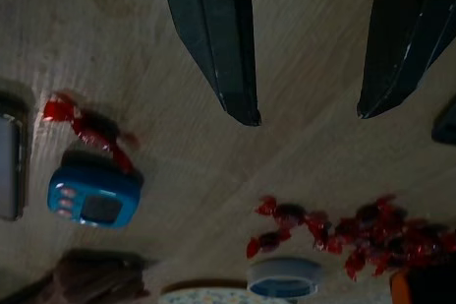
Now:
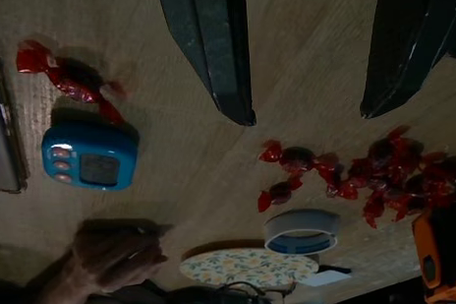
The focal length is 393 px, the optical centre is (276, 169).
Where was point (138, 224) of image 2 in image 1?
[124, 257]
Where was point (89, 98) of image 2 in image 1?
[105, 147]
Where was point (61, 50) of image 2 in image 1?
[87, 104]
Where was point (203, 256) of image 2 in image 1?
[184, 291]
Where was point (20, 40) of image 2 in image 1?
[51, 93]
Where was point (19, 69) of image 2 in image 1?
[44, 116]
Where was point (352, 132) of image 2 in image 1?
[343, 195]
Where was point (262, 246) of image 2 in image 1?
[244, 287]
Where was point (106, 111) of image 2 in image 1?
[118, 159]
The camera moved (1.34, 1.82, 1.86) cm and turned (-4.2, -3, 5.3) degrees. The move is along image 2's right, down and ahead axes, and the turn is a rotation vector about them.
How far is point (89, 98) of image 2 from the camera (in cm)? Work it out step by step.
Same point in image 1: (105, 147)
Lens distortion: small
Without the rotation = (105, 147) rotated by (4.2, 3, -5.3) degrees = (126, 133)
Parallax in x = 126 − 89 = 37 px
Pixels from centre = 126 − 276 = -150 px
Depth = (focal length × move right − pixels from centre × move ahead) / parallax = (393 × 1.34 − (-150) × 1.86) / 37 = (526.62 − (-279)) / 37 = 805.62 / 37 = 21.8 cm
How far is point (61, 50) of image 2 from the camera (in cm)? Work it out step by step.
Same point in image 1: (87, 104)
Lens distortion: small
Without the rotation = (87, 104) rotated by (4.2, 3, -5.3) degrees = (103, 93)
Parallax in y = 93 − 50 = 43 px
Pixels from centre = 93 − 169 = -76 px
Depth = (focal length × move down − pixels from centre × move ahead) / parallax = (393 × 1.82 − (-76) × 1.86) / 43 = (715.26 − (-141.36)) / 43 = 856.62 / 43 = 19.9 cm
